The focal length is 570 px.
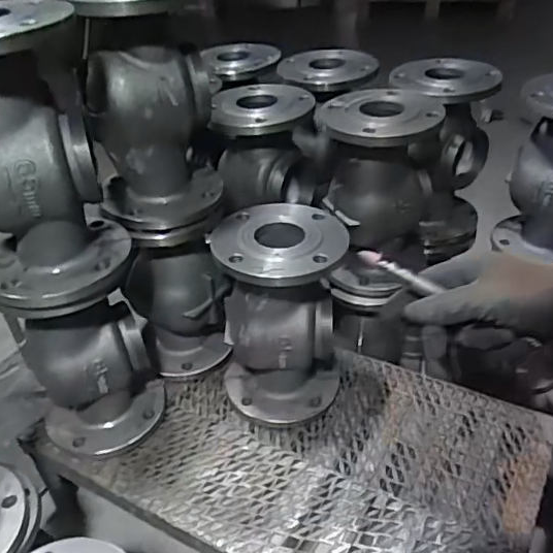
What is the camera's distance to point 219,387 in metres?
0.93

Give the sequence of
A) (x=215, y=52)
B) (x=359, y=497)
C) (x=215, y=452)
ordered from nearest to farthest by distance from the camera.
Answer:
(x=359, y=497) → (x=215, y=452) → (x=215, y=52)

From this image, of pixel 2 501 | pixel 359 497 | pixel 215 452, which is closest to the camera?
pixel 2 501

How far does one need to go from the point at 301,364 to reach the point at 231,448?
0.16m

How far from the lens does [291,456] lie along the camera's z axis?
31.54 inches

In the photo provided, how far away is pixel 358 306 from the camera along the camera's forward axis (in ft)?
3.05

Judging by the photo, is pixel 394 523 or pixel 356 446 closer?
pixel 394 523

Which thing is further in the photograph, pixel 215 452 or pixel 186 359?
pixel 186 359

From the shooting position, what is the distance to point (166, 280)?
2.853 feet

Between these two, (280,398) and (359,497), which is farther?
(280,398)

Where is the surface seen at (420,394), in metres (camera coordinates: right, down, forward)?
(0.224, 0.184, 0.884)

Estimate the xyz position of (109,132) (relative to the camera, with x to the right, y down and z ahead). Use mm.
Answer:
(-204, -176, 716)

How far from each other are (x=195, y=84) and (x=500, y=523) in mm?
670

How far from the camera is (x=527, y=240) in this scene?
3.440 ft

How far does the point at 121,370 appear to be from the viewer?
2.533 feet

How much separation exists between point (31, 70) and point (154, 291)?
40.4cm

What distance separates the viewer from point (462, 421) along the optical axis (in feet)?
2.75

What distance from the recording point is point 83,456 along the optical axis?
80.0 centimetres

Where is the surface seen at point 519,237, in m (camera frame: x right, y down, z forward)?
(0.440, -0.069, 1.042)

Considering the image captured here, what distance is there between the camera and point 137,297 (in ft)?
2.96

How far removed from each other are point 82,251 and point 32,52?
22.4 cm

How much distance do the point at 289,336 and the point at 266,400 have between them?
0.15 metres

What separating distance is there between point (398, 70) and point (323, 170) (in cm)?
23.6
